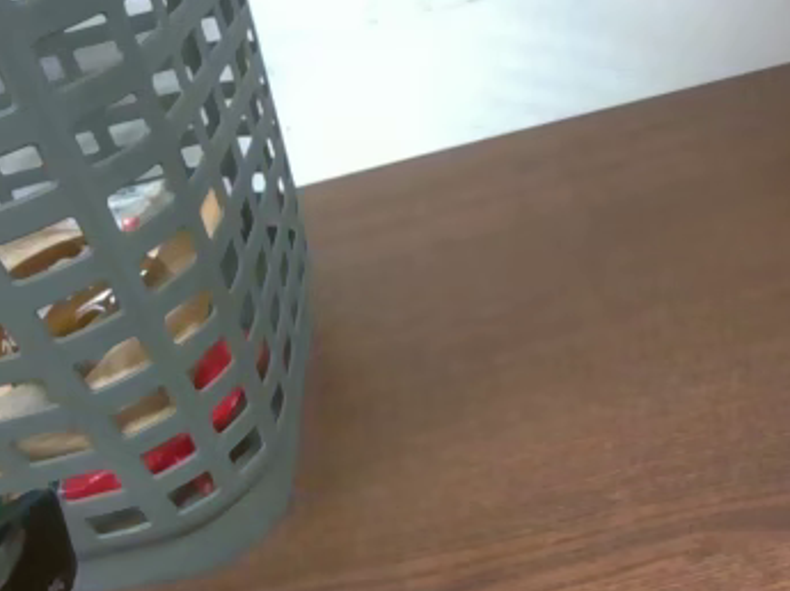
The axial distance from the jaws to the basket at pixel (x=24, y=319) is 12.3 cm.
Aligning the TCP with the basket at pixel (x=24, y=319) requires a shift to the left.
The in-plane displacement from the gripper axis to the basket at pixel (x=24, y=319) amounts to 13.4 cm left and 4.0 cm down.
